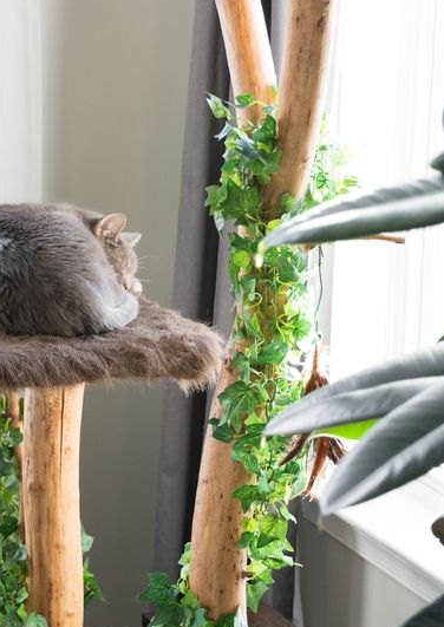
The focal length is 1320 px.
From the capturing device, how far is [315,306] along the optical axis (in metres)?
1.76

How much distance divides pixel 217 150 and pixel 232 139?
81cm

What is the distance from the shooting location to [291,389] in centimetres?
169

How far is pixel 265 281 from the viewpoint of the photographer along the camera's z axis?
5.41 ft

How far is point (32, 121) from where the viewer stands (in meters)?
2.66

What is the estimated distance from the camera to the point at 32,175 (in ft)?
8.82

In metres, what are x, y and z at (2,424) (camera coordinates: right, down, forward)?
(-0.34, 0.17, 2.06)

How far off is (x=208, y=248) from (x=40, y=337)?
2.44 feet

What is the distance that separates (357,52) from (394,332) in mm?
508

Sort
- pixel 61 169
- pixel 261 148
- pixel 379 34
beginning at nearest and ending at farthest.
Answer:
pixel 261 148 → pixel 379 34 → pixel 61 169

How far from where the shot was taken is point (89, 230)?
1.94 meters

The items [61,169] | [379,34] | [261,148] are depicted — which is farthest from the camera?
[61,169]

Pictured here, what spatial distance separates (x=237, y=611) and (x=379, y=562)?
0.45 meters

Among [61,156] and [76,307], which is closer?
[76,307]

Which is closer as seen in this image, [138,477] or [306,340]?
[306,340]

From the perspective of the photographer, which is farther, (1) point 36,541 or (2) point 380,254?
(2) point 380,254

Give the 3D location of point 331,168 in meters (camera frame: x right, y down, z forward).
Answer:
(0.14, -0.18, 1.68)

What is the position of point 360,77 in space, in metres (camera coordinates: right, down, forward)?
(0.25, -0.42, 2.34)

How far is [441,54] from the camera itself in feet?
7.63

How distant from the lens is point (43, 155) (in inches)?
108

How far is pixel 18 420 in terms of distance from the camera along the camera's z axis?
208cm

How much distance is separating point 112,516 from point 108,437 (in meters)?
0.18

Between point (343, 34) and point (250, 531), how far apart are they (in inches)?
36.9
